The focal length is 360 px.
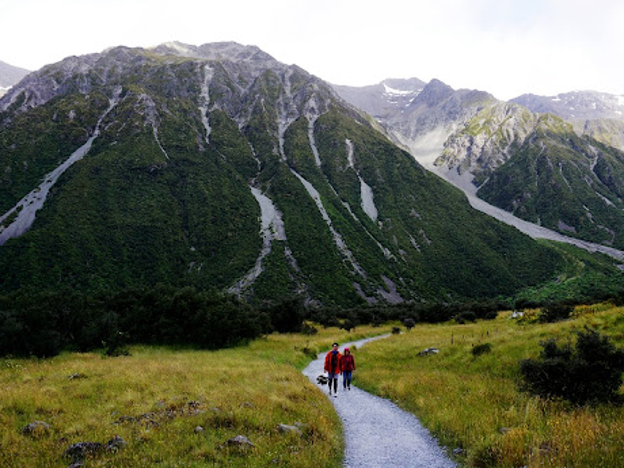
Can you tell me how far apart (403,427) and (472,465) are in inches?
168

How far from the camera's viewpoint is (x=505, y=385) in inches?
594

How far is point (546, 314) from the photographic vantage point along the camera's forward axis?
3188 cm

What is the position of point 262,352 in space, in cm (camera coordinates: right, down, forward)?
(-436, 1082, 3341)

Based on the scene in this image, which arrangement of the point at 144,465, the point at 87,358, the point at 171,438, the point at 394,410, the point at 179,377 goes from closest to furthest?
the point at 144,465 → the point at 171,438 → the point at 394,410 → the point at 179,377 → the point at 87,358

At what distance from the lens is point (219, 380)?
1837 centimetres

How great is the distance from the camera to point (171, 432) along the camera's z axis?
10.3m

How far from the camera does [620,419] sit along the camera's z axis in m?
9.64

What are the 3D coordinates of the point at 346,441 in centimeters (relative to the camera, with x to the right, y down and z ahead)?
(114, 660, 1150)

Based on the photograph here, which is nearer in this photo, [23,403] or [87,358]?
[23,403]

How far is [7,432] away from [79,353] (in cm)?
2313

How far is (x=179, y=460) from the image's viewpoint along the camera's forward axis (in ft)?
27.4

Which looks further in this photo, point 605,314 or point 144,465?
point 605,314

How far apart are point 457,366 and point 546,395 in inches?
349

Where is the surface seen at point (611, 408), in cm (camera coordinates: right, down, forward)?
(932, 548, 1084)

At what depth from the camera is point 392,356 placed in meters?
27.5

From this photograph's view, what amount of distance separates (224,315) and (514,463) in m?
34.7

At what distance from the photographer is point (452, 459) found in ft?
31.2

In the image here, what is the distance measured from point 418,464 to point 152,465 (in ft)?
21.1

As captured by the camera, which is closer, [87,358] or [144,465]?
[144,465]

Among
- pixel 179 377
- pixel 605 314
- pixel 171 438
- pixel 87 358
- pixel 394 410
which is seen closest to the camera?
pixel 171 438

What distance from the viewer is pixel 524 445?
8.04 metres

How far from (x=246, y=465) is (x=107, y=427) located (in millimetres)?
4989
